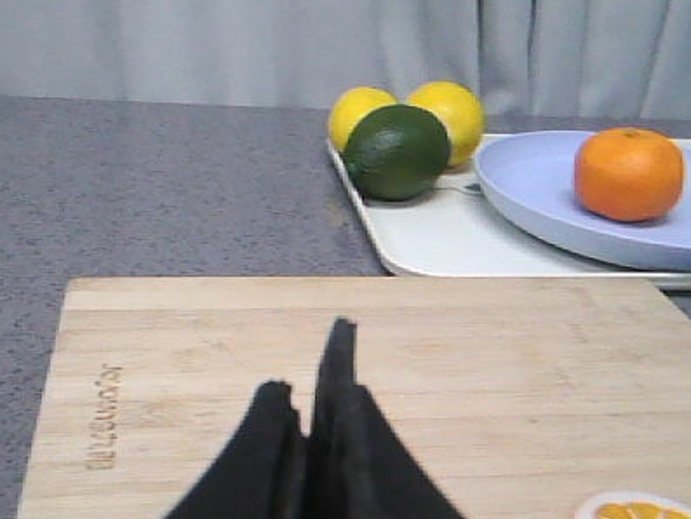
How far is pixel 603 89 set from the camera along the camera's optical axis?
87.2cm

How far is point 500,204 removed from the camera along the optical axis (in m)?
0.571

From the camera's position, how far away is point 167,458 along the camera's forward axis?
32.4 cm

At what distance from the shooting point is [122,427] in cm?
33.9

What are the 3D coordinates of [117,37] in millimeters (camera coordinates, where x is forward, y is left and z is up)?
(764, 206, 200)

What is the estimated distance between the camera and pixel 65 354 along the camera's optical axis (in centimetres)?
38.1

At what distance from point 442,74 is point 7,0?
40.1cm

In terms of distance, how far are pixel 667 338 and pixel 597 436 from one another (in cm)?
10.6

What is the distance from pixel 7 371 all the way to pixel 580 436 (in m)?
0.257

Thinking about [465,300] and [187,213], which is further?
[187,213]

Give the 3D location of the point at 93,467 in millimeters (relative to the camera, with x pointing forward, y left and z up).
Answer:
(316, 94, -77)

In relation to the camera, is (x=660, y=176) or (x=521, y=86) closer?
(x=660, y=176)

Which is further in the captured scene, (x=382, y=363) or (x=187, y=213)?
(x=187, y=213)

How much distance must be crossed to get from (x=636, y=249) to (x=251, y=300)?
0.779 feet

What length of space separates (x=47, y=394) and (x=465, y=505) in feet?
0.575

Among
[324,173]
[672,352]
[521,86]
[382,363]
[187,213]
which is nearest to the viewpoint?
[382,363]

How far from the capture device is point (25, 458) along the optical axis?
342 millimetres

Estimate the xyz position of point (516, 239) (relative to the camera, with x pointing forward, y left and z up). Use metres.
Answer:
(0.578, -0.115, 0.014)

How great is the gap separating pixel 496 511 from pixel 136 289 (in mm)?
217

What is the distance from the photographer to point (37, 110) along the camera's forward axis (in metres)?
0.744

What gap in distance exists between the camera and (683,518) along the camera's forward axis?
0.319 meters

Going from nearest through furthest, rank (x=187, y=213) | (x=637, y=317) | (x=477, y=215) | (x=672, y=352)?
(x=672, y=352)
(x=637, y=317)
(x=187, y=213)
(x=477, y=215)

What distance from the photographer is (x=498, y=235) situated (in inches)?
22.90
